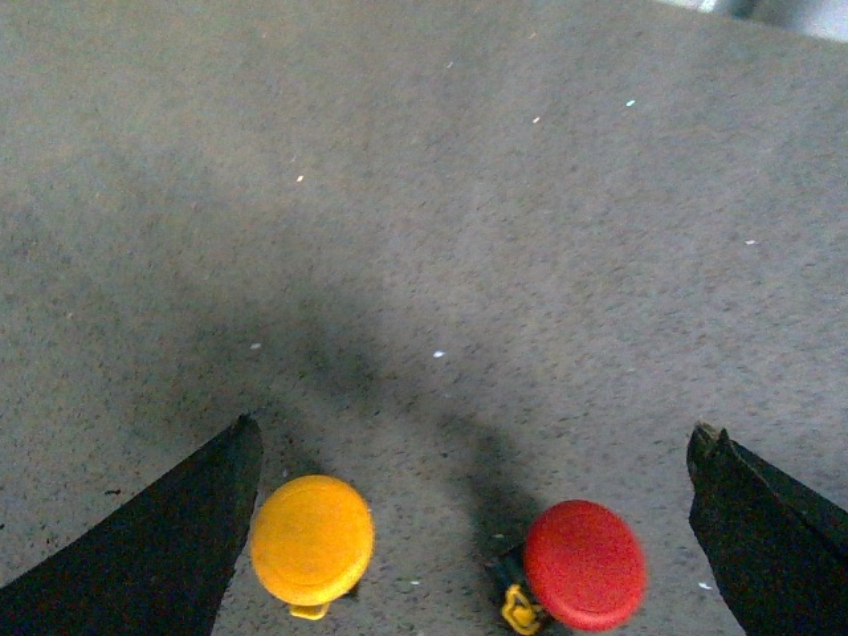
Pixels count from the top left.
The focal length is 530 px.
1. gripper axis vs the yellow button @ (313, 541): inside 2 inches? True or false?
false
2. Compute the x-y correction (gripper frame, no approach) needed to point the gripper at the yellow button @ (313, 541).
left 4.2 centimetres / down 6.5 centimetres
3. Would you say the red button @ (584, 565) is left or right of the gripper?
right
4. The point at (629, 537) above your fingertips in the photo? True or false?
false
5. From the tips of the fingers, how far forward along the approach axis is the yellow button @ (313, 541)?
around 2.7 centimetres
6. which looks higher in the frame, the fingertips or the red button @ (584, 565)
the fingertips
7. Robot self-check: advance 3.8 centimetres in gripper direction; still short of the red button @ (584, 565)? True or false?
false
